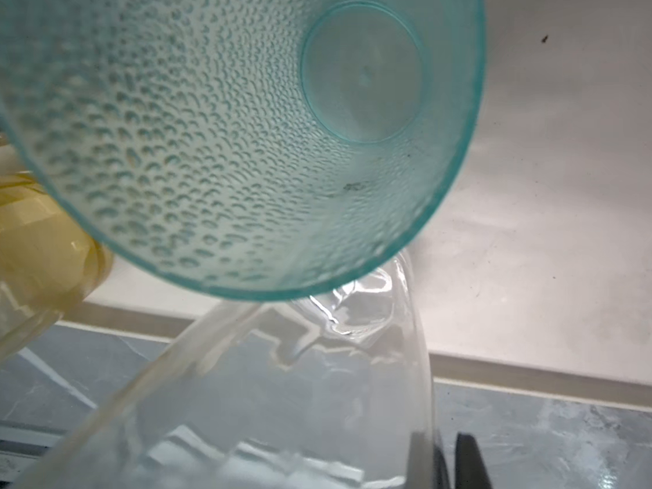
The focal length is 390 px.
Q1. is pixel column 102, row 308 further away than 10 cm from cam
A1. yes

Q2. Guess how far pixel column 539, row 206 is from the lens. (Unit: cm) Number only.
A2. 16.4

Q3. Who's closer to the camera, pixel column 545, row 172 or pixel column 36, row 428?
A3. pixel column 545, row 172

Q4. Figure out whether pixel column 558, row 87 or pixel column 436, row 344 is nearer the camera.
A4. pixel column 558, row 87

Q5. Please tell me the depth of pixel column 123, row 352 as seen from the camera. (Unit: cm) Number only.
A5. 25.3

